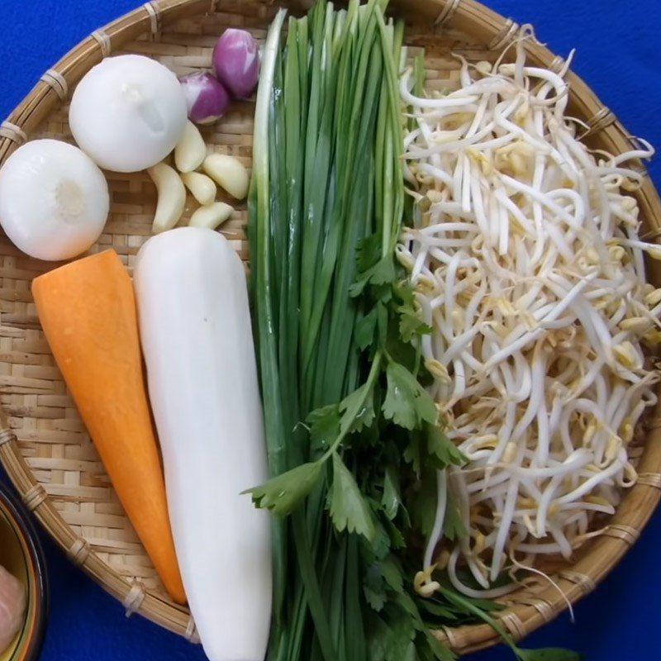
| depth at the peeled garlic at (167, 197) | 68 cm |
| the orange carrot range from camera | 65 cm |
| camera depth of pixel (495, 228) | 68 cm |
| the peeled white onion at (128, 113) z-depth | 65 cm |
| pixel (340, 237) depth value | 67 cm |
